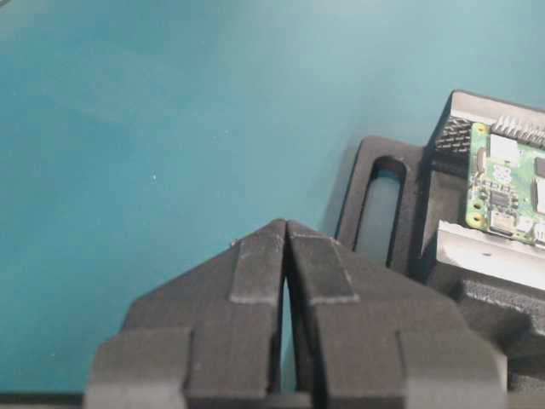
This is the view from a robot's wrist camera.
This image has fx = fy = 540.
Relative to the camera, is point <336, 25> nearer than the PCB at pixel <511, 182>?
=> No
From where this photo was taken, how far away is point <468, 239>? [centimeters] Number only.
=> 19.8
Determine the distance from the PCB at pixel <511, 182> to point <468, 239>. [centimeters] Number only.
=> 4.0
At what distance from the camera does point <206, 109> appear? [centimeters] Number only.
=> 29.8
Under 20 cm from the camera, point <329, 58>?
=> No
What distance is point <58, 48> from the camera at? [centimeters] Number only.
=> 31.9
